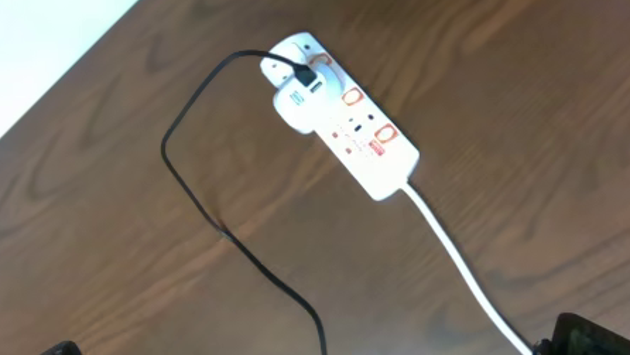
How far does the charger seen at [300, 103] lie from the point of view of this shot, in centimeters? 46.4 centimeters
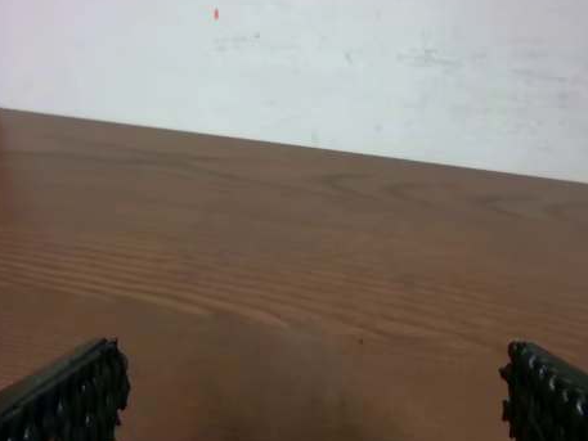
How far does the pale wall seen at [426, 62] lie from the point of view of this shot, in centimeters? 52.6 centimeters
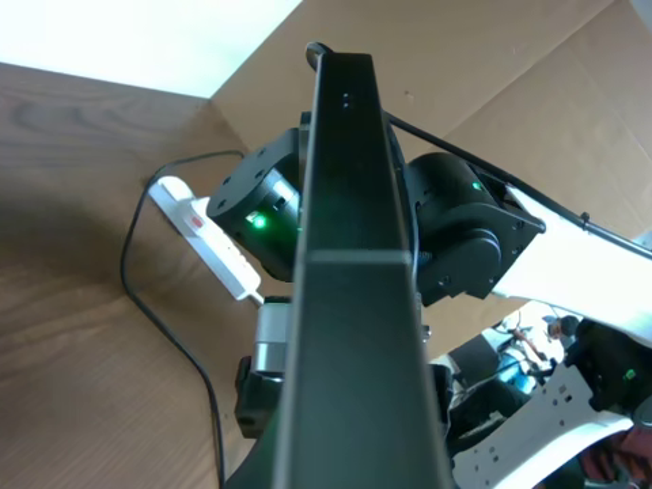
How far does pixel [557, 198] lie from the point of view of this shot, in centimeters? 87.9 centimeters
